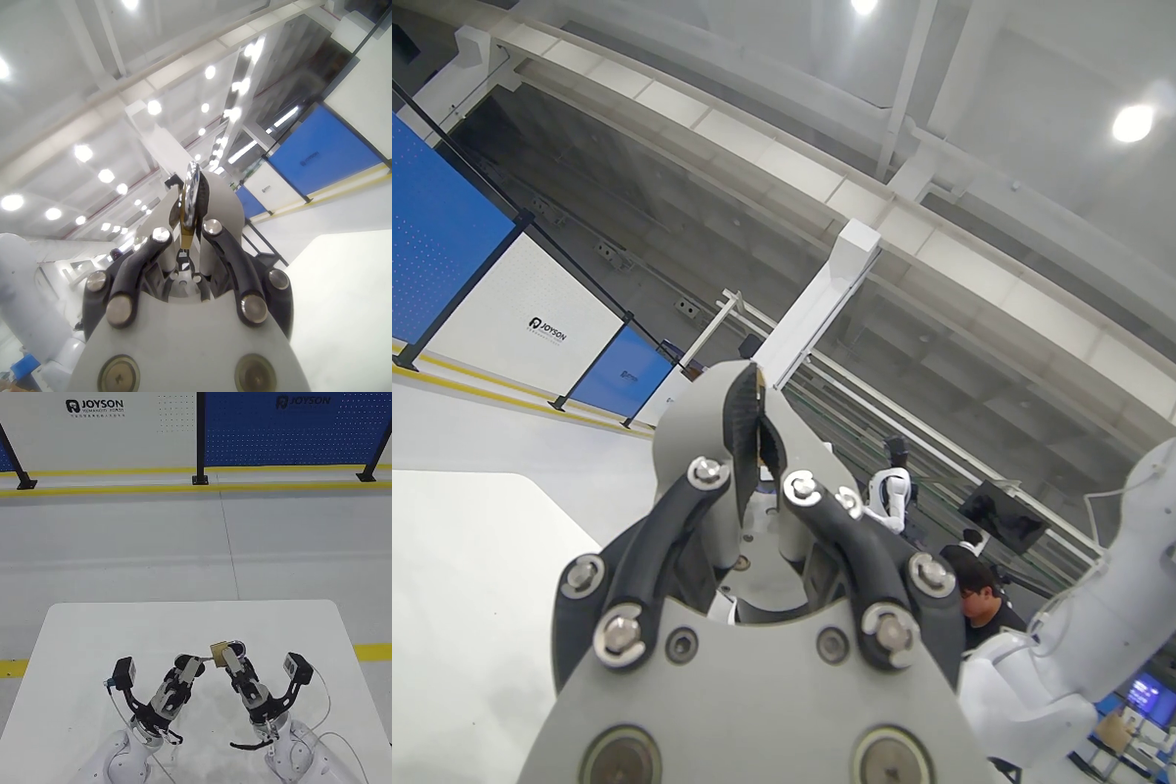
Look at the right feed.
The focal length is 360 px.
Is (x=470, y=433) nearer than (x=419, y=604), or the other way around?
(x=419, y=604)

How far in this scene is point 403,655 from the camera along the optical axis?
0.234 metres

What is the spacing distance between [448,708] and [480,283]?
254.3 cm

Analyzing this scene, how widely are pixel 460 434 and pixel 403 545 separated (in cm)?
192.1

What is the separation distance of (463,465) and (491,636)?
174.4 cm

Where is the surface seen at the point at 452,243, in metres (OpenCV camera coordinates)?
(-1.773, -0.800, 1.739)

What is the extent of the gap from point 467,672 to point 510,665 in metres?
0.041

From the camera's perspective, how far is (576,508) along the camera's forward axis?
198.7 cm

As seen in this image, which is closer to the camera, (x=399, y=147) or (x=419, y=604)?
(x=419, y=604)

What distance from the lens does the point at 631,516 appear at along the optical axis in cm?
240.3

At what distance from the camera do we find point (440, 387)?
6.338 ft

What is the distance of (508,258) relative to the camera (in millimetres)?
2074

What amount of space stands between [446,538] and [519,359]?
283.9cm

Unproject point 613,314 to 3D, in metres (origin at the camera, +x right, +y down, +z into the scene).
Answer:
(-1.600, -0.719, 3.249)

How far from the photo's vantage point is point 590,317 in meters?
3.014

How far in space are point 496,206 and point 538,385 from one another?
1.596 metres

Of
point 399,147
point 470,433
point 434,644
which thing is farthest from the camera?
point 470,433

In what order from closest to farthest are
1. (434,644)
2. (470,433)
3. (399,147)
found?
(434,644) < (399,147) < (470,433)

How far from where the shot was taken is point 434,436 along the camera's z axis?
155.0 centimetres

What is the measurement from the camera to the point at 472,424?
189.9 centimetres

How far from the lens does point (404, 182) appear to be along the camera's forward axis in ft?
4.564

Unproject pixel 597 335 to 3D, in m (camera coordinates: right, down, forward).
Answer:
(-1.752, -0.525, 3.236)

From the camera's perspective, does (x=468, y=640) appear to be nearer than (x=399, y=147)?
Yes
